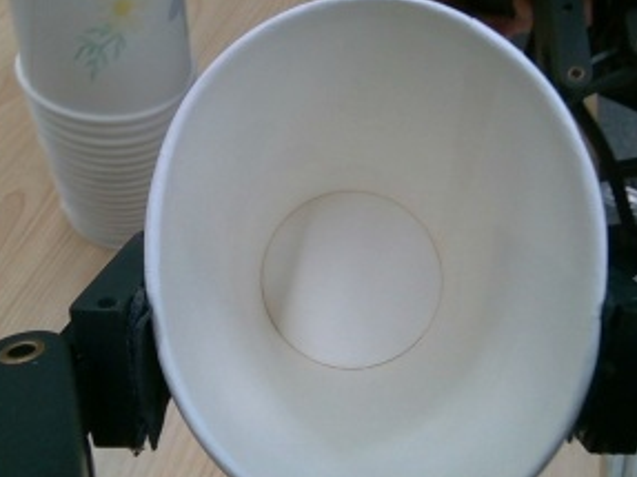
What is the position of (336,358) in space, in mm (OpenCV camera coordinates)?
(4, 31, 123)

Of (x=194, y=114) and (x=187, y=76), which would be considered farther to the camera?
(x=187, y=76)

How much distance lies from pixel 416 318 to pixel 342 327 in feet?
0.06

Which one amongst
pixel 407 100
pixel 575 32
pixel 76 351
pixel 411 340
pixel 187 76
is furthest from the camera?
pixel 187 76

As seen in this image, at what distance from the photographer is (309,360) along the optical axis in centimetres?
11.9

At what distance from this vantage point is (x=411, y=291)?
4.86 inches

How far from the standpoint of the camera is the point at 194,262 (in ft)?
0.28

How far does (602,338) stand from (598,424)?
0.045 ft

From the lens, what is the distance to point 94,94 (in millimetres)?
177

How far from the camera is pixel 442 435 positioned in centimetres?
8.2

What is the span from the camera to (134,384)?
0.07 meters

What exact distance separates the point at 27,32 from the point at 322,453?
17.2cm

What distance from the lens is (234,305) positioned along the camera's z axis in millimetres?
99

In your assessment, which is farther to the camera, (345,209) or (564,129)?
(345,209)

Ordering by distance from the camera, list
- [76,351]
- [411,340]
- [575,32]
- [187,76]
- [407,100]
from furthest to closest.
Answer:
[187,76] > [575,32] > [411,340] > [407,100] > [76,351]

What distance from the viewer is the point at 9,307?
0.750 ft

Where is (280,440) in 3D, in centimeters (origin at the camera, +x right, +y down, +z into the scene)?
(-0.6, 3.4, 7.9)

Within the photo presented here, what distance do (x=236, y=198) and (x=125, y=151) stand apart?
0.421 feet

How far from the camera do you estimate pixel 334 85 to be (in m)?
0.09

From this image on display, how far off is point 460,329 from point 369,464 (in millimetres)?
36

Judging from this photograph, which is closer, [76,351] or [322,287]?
[76,351]

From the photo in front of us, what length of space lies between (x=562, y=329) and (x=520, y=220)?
0.81 inches

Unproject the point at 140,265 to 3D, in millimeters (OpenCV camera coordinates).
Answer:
(-29, 4, 78)
